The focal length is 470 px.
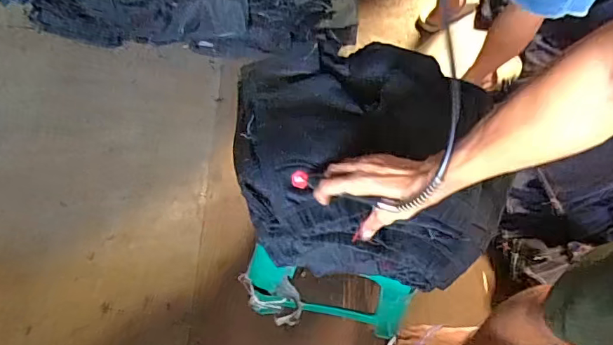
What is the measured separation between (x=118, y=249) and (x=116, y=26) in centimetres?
71.0

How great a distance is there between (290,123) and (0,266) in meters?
0.967

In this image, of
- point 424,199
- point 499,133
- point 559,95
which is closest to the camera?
point 559,95

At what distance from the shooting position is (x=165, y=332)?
1141 millimetres

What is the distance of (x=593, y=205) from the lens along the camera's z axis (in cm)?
112.3

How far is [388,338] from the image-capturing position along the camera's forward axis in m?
1.147

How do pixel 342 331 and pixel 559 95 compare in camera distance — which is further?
pixel 342 331

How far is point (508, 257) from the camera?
1181 millimetres

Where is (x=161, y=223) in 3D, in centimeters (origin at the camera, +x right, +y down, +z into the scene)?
(-39.4, 13.8, 127.4)

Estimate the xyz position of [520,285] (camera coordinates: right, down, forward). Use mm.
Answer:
(504, 266, 1101)

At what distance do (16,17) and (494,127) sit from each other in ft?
5.529

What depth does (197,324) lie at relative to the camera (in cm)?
114.2

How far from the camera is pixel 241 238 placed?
4.120 ft

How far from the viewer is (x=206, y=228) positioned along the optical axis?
1.267 meters

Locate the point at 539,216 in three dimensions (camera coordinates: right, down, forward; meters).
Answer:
(0.581, 0.110, 1.170)

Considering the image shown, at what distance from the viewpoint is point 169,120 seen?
1400 millimetres

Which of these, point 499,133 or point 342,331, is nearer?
point 499,133

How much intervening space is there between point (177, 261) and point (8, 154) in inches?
23.73

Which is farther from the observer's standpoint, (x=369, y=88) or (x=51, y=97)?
(x=51, y=97)

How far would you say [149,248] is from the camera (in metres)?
1.243

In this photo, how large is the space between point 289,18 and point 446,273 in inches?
33.63

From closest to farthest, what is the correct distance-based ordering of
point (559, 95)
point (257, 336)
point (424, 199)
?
point (559, 95), point (424, 199), point (257, 336)

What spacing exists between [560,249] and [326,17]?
85.0 centimetres
